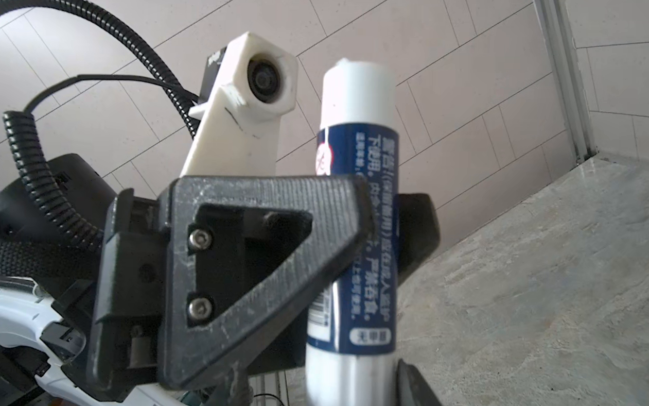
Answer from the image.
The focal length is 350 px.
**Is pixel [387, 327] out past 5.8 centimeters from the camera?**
yes

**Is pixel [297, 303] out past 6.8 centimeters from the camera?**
yes

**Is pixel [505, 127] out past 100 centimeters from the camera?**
no

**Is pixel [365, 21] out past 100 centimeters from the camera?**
no

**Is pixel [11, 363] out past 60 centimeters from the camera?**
no

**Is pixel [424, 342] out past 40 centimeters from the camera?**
yes

